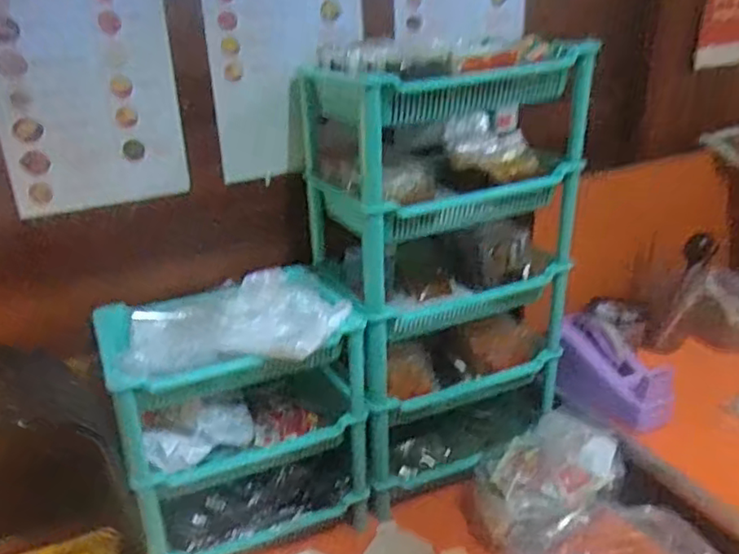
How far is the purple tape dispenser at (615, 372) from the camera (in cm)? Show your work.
Edge pixels: (560, 341), (673, 408)
Actual span: about 19.3 cm
Apparent span = sqrt((673 - 560)^2 + (408 - 341)^2) = 131 px
Focal length: about 630 px
Distance from the camera = focal length * actual span / apparent span = 630 * 19.3 / 131 = 92.8 cm
